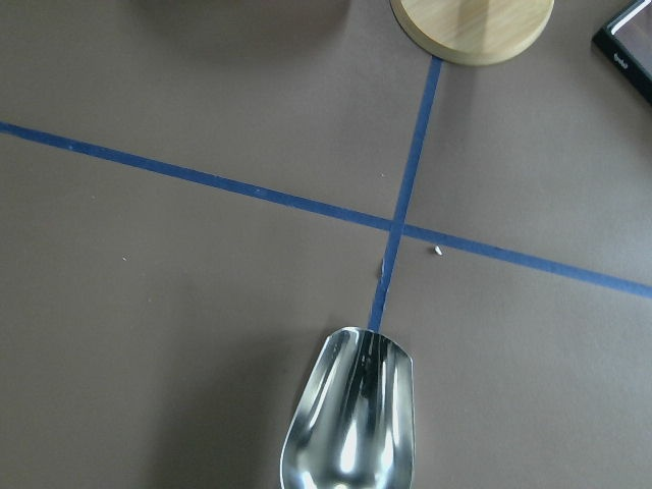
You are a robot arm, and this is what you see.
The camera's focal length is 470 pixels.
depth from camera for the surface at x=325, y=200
~40.2 cm

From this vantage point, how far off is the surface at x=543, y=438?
~38.3 cm

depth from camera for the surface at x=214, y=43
~41.6 cm

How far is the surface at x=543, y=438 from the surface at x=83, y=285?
~39.8 cm

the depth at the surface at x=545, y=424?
~38.5 cm

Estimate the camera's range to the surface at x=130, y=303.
~38.8 cm

